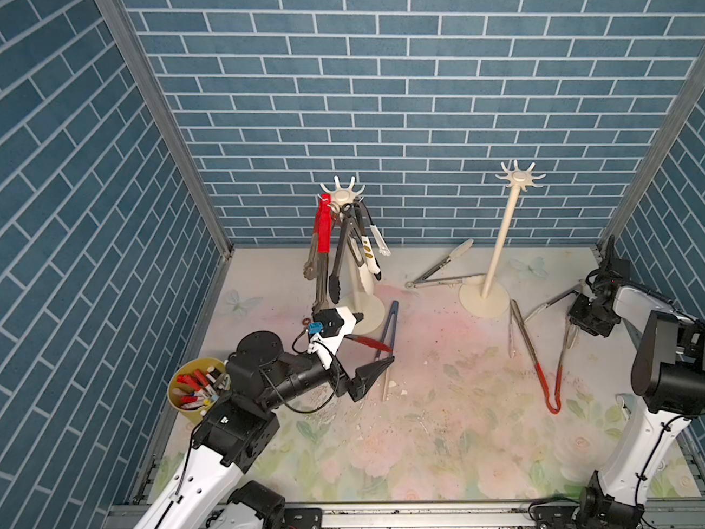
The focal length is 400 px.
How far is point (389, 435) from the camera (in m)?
0.869
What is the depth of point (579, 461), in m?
0.848
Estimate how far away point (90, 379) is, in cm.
72.2
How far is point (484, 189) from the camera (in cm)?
110.4
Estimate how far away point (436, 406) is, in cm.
91.3
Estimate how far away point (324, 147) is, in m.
1.010
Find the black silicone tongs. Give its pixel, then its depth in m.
(353, 217), 0.759 m
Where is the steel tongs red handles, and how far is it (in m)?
(519, 315), 1.057 m
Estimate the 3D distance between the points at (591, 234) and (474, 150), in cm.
50.0
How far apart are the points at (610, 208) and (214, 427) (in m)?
1.159
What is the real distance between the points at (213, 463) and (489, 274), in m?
0.745
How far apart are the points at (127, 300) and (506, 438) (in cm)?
85.3
